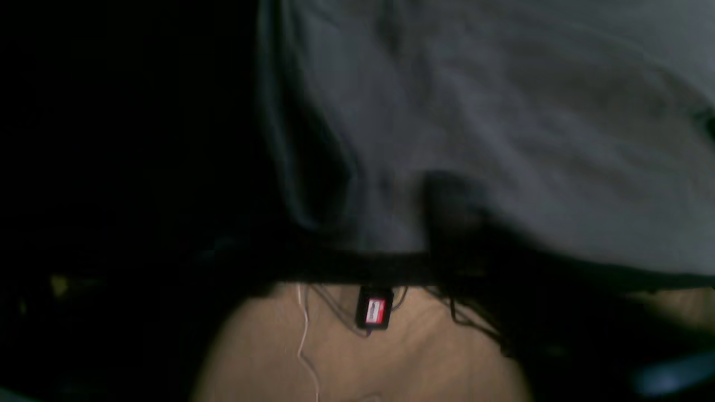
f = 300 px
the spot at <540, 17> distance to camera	0.140 m
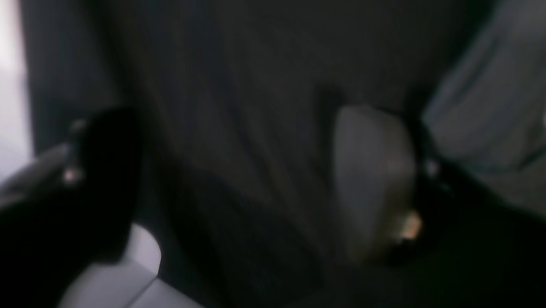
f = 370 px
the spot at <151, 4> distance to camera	0.271 m
